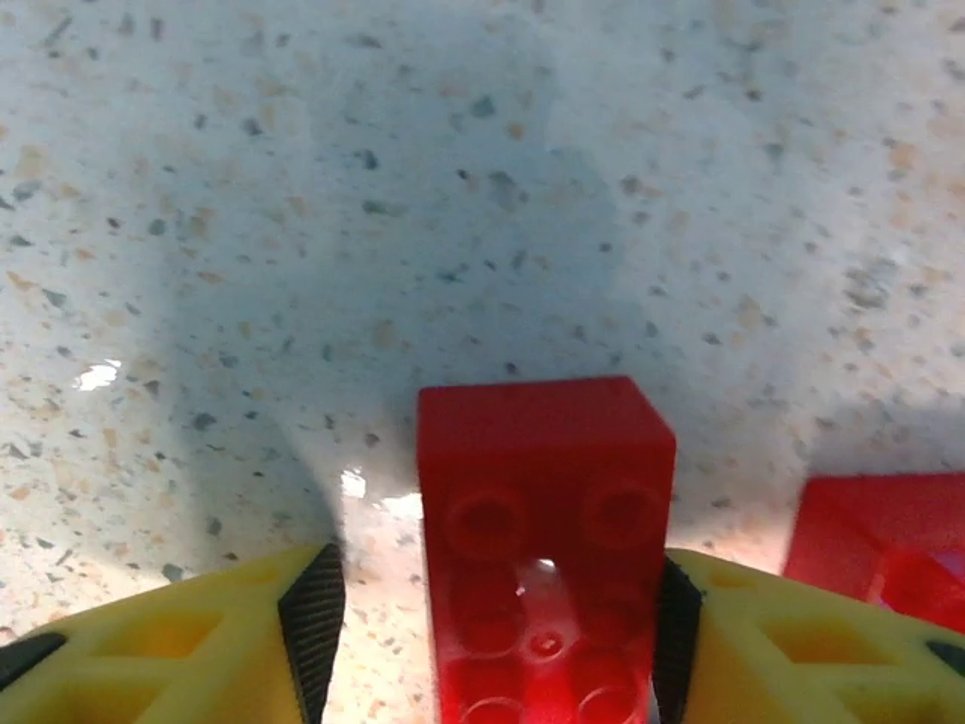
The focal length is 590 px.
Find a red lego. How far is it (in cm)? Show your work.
Pixel: (548, 475)
Endpoints: (425, 550), (662, 550)
Apparent size = 662 − 425 = 237 px
Physical size ≈ 3.1 cm
Depth = focal length × physical size / apparent size = 590 × 3.1 / 237 = 7.7 cm
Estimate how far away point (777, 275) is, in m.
0.084
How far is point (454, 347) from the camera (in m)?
0.084
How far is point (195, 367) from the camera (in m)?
0.081
